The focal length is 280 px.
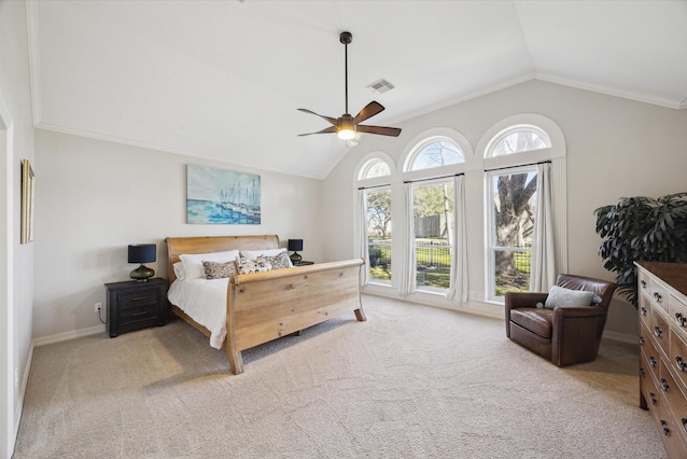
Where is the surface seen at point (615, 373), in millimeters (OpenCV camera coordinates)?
(2522, 1333, 2587)

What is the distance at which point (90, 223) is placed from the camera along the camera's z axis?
12.2ft

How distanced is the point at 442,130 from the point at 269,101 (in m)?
2.88

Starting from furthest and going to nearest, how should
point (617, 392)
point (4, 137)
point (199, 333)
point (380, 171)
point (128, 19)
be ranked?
point (380, 171)
point (199, 333)
point (128, 19)
point (617, 392)
point (4, 137)

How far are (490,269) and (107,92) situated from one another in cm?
576

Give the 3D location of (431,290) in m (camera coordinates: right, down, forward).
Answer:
(1.59, 1.10, 5.06)

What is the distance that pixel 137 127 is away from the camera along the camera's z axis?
3943 mm

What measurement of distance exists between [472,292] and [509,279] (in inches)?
22.7

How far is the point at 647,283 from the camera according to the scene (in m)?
1.97

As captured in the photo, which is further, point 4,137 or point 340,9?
point 340,9

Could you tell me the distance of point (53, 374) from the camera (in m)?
2.65

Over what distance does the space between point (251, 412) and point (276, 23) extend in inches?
141

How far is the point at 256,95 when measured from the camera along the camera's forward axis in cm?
420

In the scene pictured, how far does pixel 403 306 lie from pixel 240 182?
3.75 metres

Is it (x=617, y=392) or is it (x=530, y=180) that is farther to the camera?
(x=530, y=180)

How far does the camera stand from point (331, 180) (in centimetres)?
663

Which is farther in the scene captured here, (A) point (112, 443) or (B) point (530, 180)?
(B) point (530, 180)

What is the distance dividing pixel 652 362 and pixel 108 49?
548cm

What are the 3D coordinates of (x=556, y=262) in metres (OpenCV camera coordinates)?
(2.83, 0.44, 3.72)

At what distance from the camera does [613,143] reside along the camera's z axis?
11.2 feet

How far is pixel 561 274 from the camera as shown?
3.57 meters

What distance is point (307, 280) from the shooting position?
11.1 ft

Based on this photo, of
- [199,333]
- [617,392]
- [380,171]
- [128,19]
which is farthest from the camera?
[380,171]
